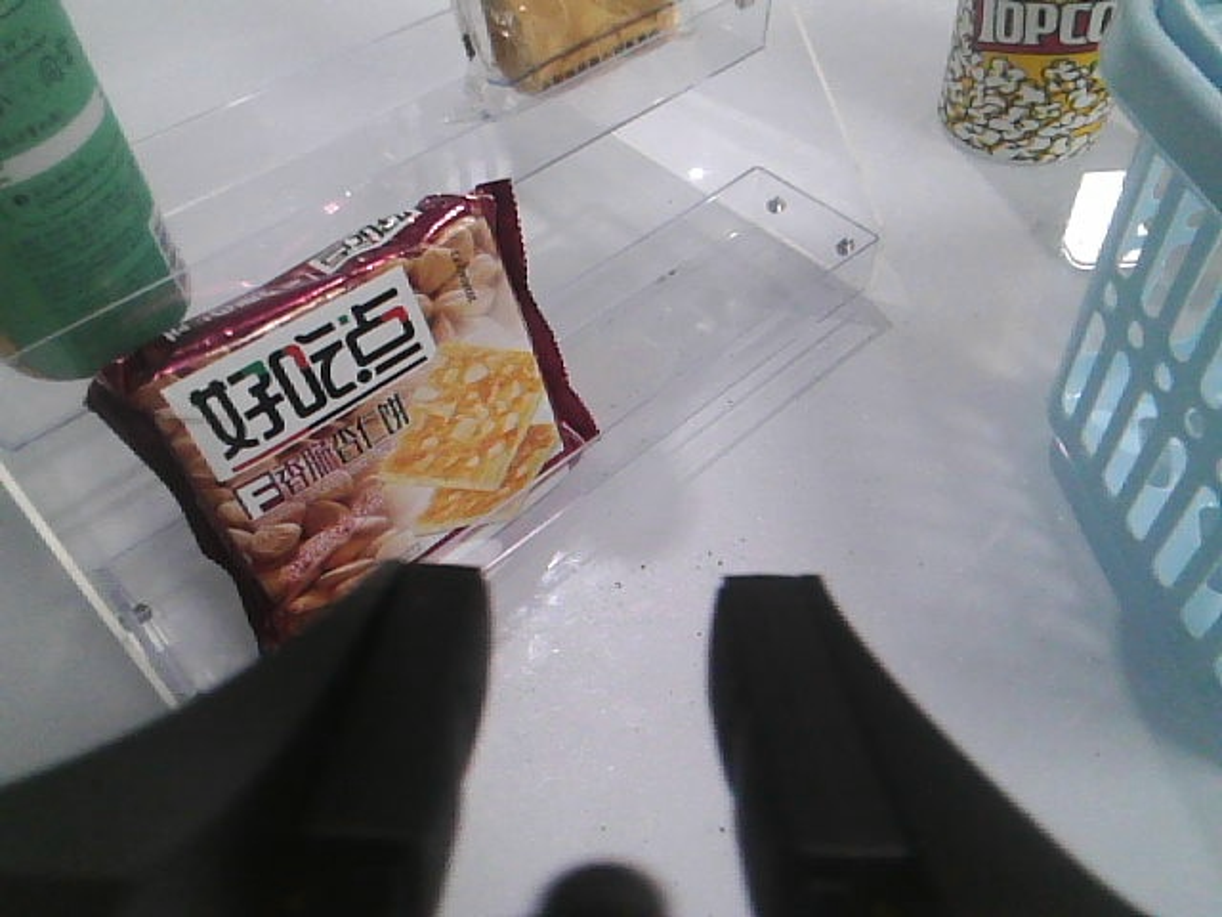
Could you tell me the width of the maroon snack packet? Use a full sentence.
In reality, the maroon snack packet is 13.6 centimeters wide.
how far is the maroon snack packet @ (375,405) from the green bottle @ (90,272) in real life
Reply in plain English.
Straight-line distance, the green bottle @ (90,272) to the maroon snack packet @ (375,405): 9.0 centimeters.
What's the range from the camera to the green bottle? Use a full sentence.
Relative to the camera, the green bottle sits at a depth of 27.8 centimeters.
